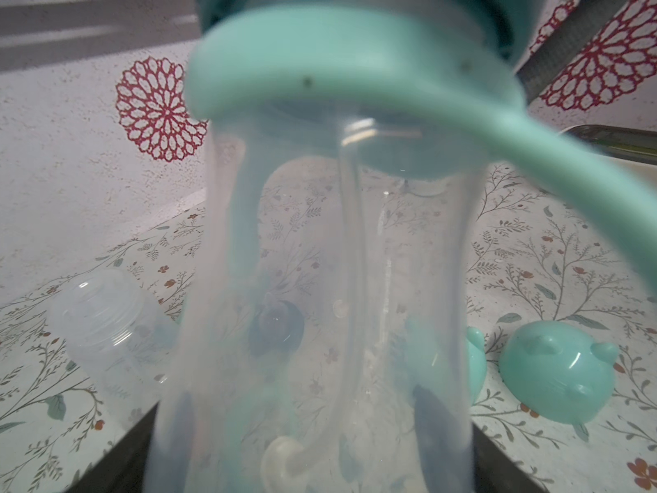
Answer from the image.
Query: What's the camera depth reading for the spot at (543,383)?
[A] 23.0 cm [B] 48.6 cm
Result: A
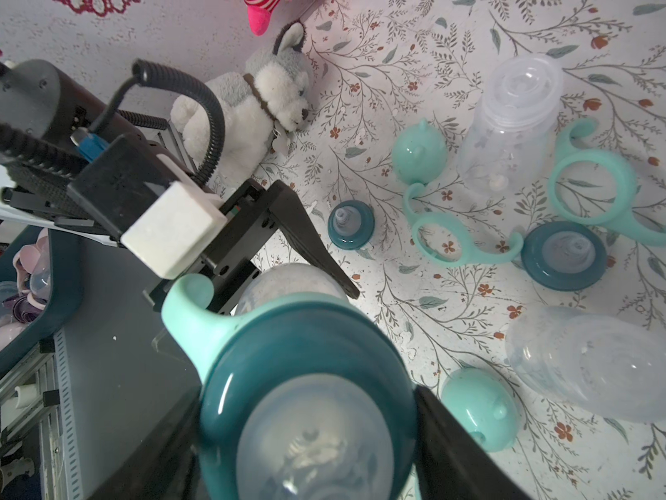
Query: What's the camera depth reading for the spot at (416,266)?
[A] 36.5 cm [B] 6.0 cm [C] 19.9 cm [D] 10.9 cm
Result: A
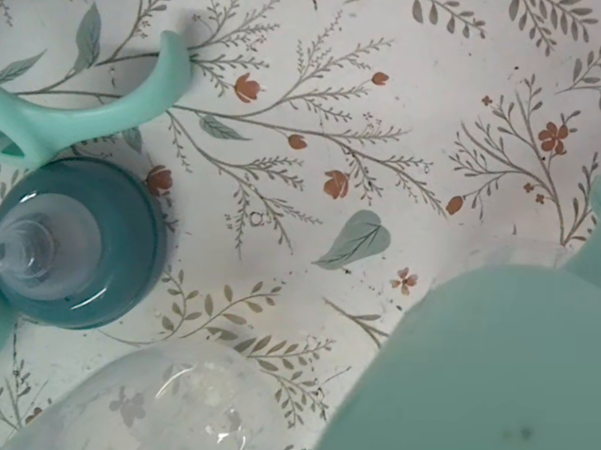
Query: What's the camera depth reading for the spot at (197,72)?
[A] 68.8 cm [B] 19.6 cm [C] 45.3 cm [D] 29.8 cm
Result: D
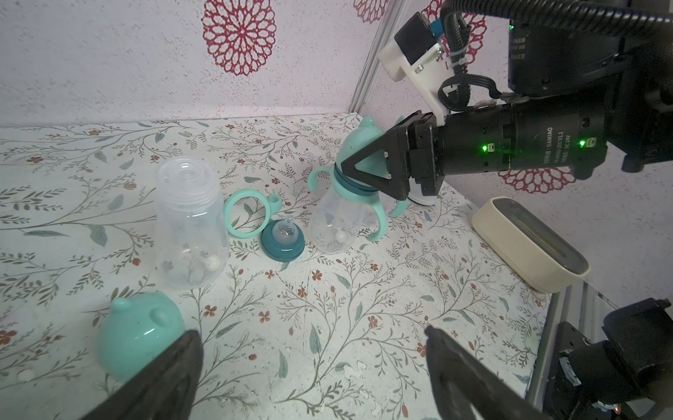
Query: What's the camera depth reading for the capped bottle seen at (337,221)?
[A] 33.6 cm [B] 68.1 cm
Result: A
